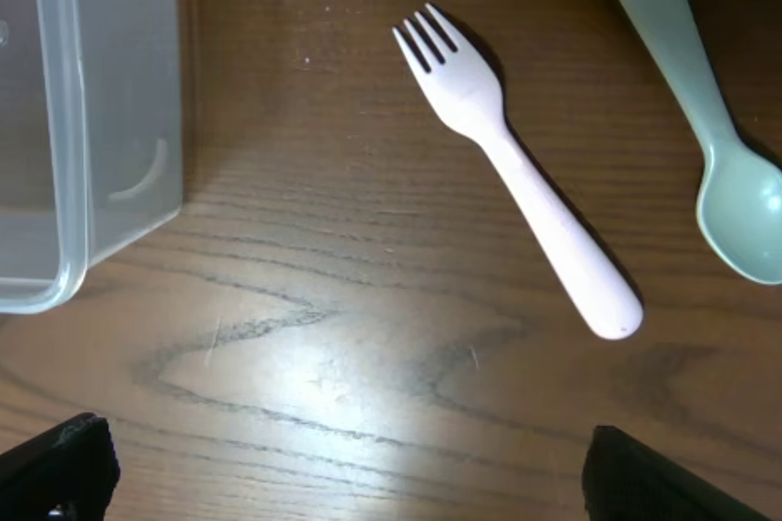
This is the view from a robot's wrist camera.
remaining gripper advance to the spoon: 0.124 m.
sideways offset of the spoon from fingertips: Right: 0.155 m.
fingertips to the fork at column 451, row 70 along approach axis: 0.149 m.
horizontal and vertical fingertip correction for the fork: Right: 0.042 m, then up: 0.053 m.
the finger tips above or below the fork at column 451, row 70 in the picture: Below.
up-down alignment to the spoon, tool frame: Up: 0.004 m.
